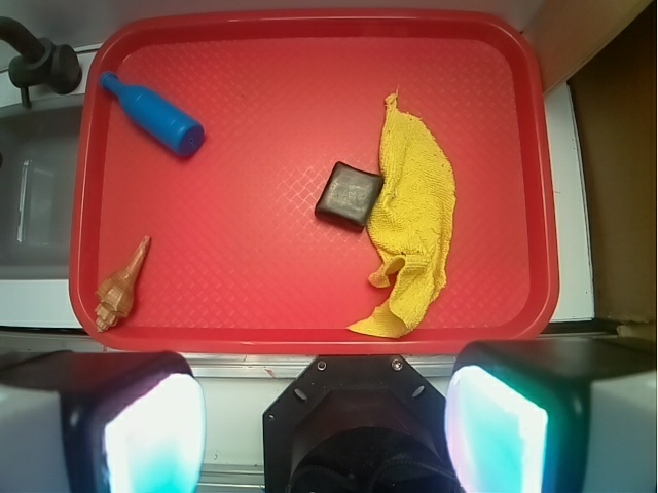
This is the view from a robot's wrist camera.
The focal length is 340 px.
how far is point x=308, y=57 from point x=14, y=343 in real life
Answer in centimetres.
Answer: Approx. 39.7 cm
What's the depth of point x=14, y=343 in this frame (centimetres)?
Answer: Approx. 30.5 cm
Estimate depth: point x=425, y=268. Answer in centimetres.
Answer: Approx. 27.4 cm
how far apart point x=230, y=407 and point x=425, y=268
Answer in centimetres.
Answer: Approx. 20.3 cm
Can you tell how far point x=308, y=57 is from the camera (centimetres)?
Answer: Approx. 31.2 cm
Distance from camera to point x=409, y=258: does it exceed 20 cm? (Y/N)
Answer: Y
How far is it from point x=213, y=364 over to point x=409, y=258 (centimetres)?
Answer: Approx. 18.9 cm
I'd like the distance from the camera to point x=216, y=216. Answer in centimetres.
Answer: Approx. 30.1 cm
